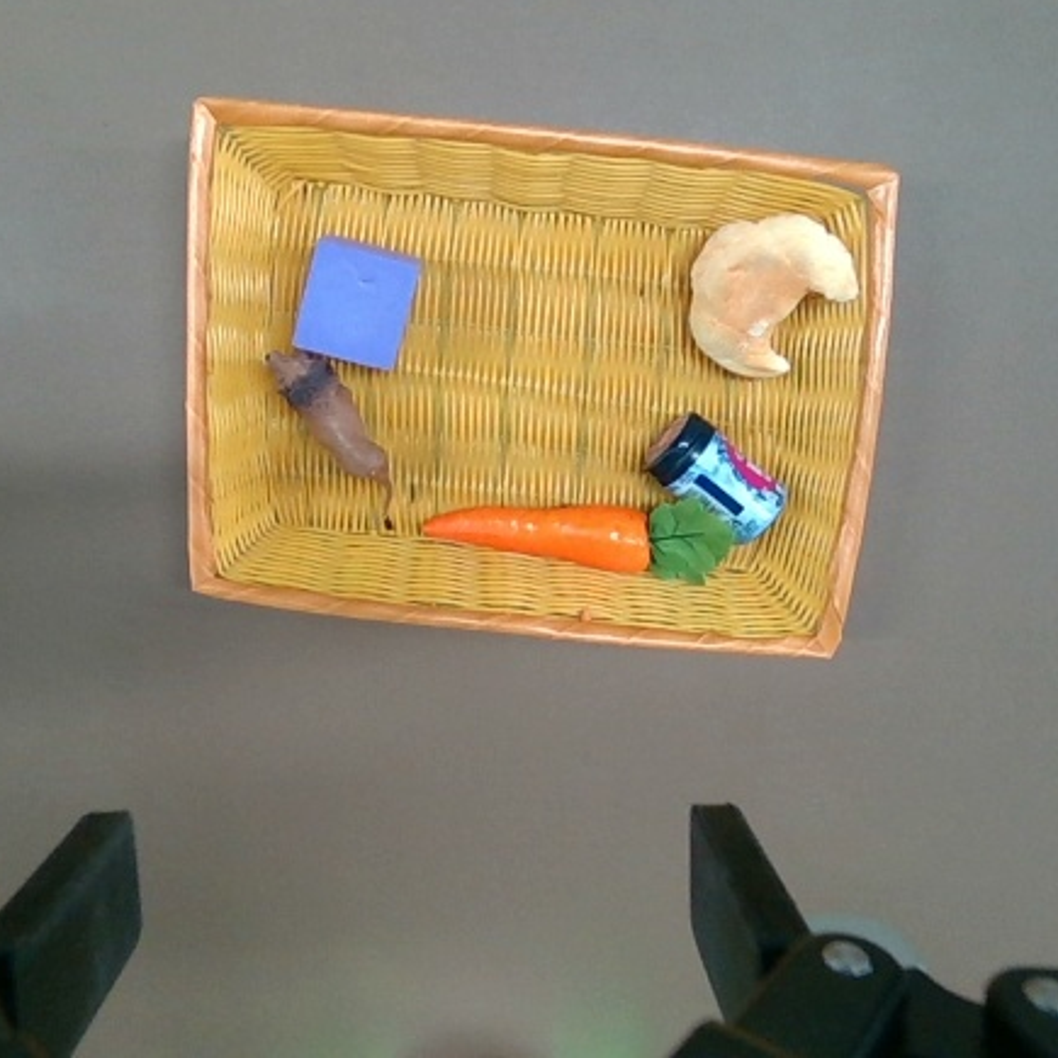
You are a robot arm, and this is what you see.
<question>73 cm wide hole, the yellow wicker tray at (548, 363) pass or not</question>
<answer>Yes.</answer>
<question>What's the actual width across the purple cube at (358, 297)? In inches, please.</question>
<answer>2.3 in.</answer>
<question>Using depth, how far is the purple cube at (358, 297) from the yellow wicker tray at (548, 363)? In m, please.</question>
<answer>0.132 m.</answer>
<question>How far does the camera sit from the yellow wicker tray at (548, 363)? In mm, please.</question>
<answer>594 mm.</answer>
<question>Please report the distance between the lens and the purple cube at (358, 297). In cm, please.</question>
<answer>52.7 cm.</answer>
